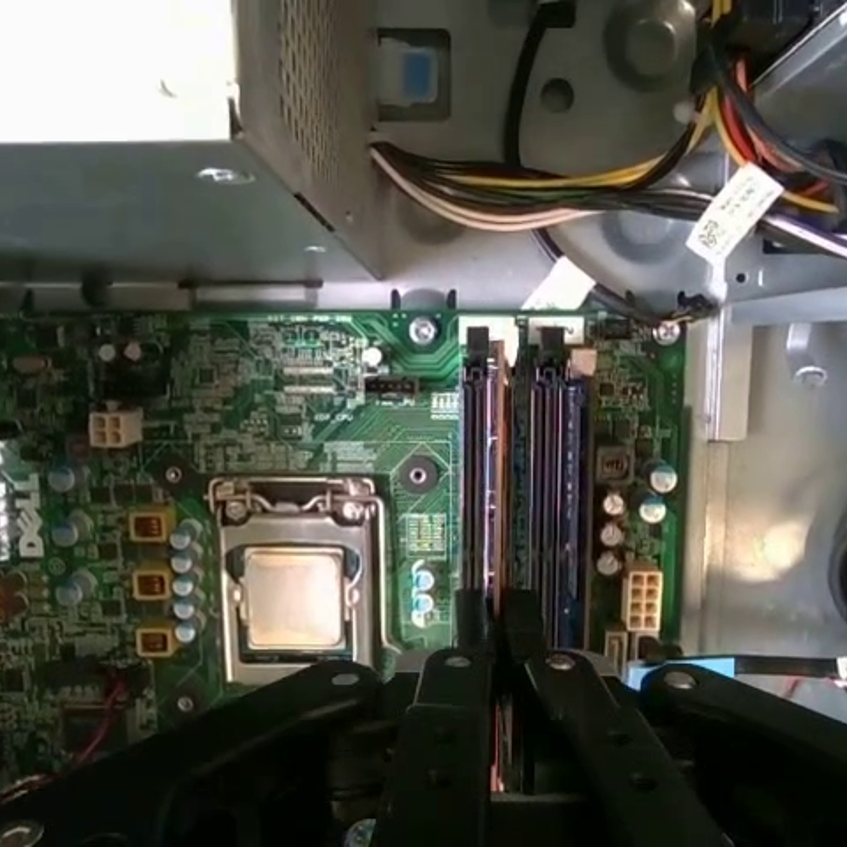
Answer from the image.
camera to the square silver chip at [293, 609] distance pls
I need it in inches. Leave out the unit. 8.4
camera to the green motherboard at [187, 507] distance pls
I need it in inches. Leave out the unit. 8.4
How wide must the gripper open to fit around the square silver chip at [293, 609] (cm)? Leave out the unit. 3.1
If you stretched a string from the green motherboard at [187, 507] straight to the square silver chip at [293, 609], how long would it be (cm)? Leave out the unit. 4.5
